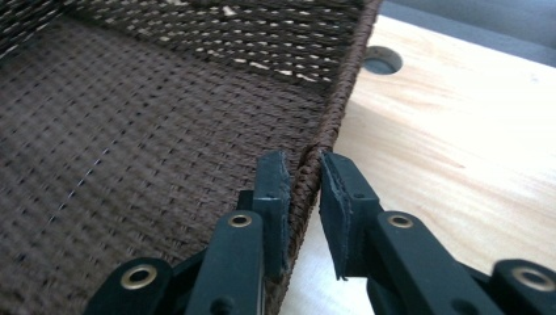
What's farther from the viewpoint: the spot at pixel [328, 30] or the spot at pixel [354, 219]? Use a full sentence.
In this photo, of the spot at pixel [328, 30] and the spot at pixel [354, 219], the more distant one is the spot at pixel [328, 30].
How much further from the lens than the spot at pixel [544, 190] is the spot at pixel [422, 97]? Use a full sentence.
From the camera, the spot at pixel [422, 97] is more distant than the spot at pixel [544, 190] by 0.056 m.
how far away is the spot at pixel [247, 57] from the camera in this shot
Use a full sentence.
The spot at pixel [247, 57] is at a depth of 0.276 m.
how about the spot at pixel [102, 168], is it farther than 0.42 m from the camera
nope
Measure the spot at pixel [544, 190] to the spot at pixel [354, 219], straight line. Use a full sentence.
A string stretched from the spot at pixel [544, 190] to the spot at pixel [354, 219] would measure 0.256 m.
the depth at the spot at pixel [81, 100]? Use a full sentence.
Measured from the camera, the spot at pixel [81, 100] is 0.270 m away.
